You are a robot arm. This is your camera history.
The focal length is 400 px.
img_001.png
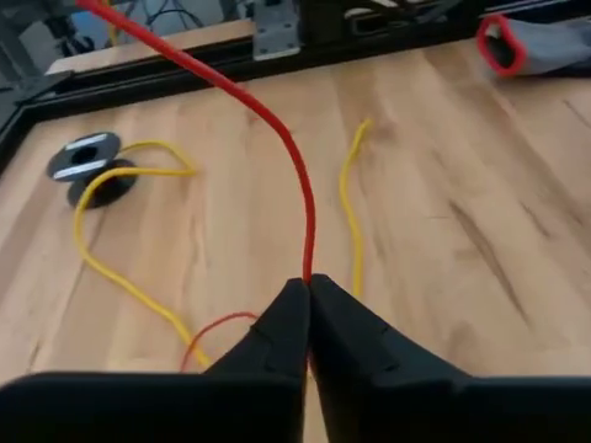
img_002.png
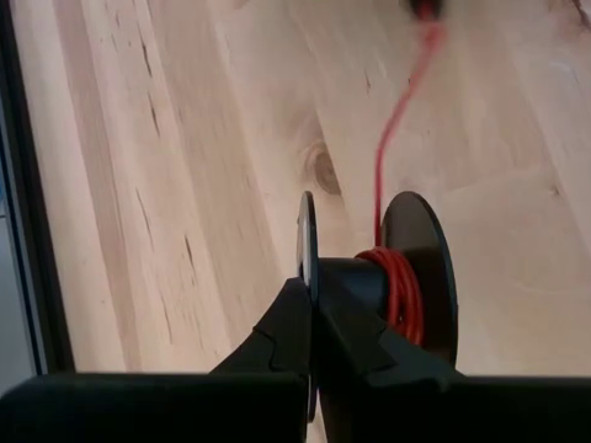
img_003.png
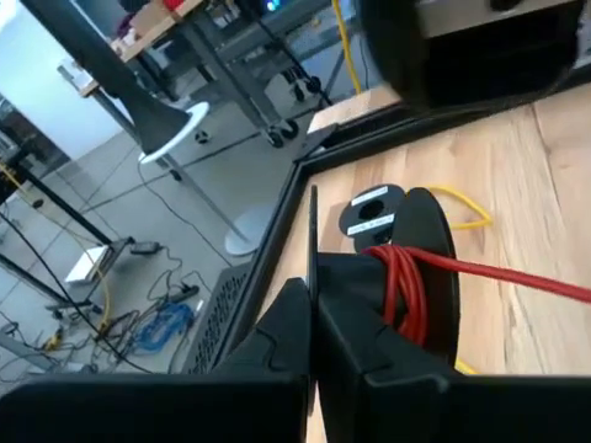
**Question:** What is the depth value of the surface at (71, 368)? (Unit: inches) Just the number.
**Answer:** 82.7

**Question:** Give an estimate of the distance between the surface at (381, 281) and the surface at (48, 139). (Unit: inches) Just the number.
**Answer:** 242.2

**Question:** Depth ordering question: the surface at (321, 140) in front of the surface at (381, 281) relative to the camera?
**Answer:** No.

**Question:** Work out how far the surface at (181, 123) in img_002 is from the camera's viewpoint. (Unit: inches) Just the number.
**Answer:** 9.6

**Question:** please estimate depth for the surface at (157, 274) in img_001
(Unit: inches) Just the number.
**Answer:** 11.0

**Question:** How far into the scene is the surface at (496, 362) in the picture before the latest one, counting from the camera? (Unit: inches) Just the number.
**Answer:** 6.7

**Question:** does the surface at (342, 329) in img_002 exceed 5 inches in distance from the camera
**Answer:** No.

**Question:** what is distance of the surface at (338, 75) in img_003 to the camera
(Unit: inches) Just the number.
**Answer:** 113.1

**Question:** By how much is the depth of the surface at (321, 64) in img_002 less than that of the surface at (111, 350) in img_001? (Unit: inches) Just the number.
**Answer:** 1.4

